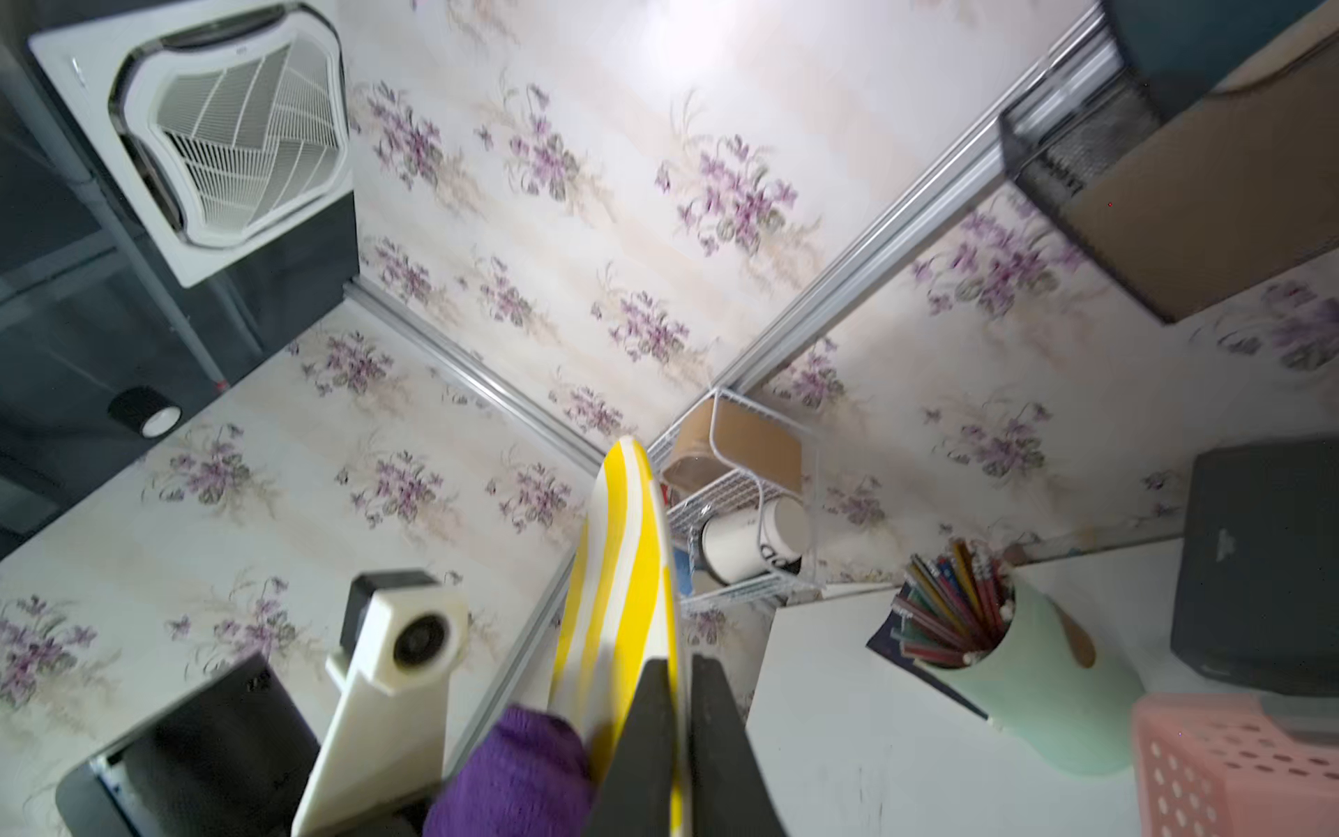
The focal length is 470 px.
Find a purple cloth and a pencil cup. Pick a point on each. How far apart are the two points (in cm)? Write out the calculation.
Purple cloth: at (523, 789), depth ≈ 12.9 cm
Pencil cup: at (1057, 690), depth ≈ 35.8 cm
Difference in the image plane ≈ 34.9 cm
Depth difference = 35.8 − 12.9 = 22.9 cm
Straight-line distance = √(difference in the image plane² + depth difference²) = √(34.9² + 22.9²) = 41.7 cm
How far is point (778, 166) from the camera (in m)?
0.421
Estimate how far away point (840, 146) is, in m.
0.392
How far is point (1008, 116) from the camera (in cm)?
30.5
